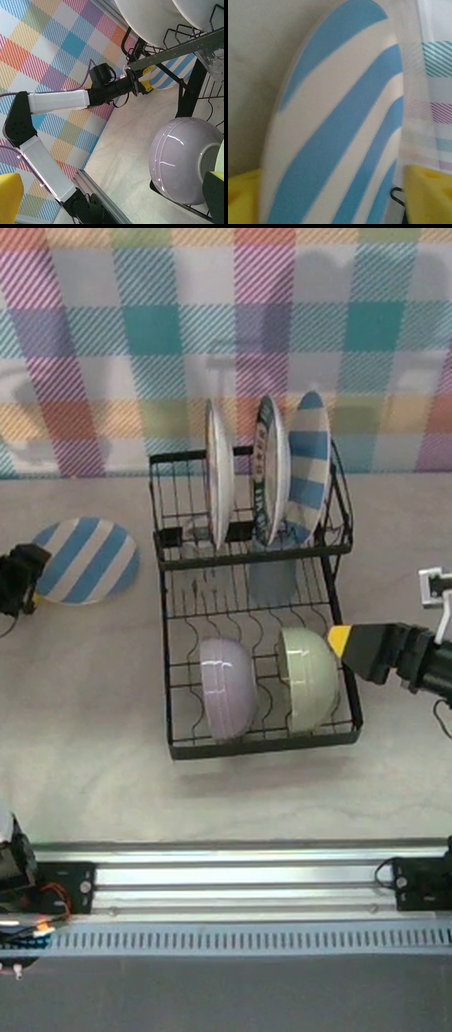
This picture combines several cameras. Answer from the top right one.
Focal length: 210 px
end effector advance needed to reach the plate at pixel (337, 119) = 5 centimeters
